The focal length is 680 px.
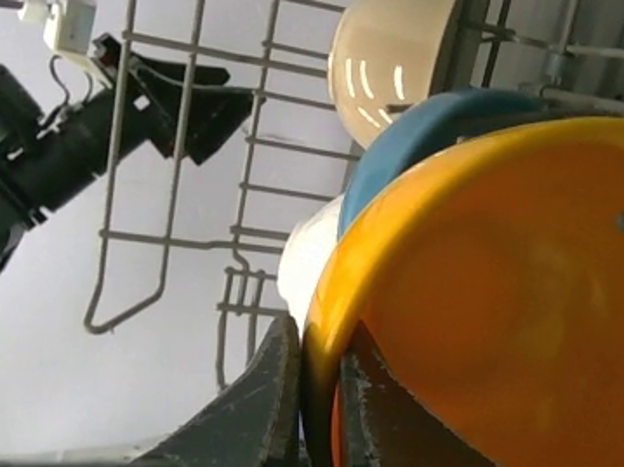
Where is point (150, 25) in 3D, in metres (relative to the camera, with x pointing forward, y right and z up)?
(0.834, -0.195, 0.252)

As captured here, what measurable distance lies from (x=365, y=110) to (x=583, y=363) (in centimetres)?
20.1

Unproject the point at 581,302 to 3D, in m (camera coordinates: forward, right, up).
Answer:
(0.176, 0.071, -0.018)

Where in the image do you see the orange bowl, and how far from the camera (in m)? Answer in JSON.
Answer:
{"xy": [553, 322], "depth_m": 0.179}

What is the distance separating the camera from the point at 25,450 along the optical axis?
0.964 metres

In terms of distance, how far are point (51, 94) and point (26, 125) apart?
301 millimetres

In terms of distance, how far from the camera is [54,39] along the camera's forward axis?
52.4 cm

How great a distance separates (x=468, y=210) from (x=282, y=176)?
2.465ft

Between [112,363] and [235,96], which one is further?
[112,363]

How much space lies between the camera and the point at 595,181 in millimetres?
154

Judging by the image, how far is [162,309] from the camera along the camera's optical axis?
93.5 centimetres

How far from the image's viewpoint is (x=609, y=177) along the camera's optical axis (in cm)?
15.1

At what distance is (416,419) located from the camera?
90mm

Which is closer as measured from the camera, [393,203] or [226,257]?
[393,203]

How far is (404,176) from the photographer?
0.139m

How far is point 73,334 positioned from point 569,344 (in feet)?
2.778

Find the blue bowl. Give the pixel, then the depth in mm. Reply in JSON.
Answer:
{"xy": [431, 129], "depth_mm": 236}

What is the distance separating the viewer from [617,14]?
1.080ft

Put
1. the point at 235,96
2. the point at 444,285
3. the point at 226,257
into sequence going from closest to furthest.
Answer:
the point at 444,285 → the point at 235,96 → the point at 226,257
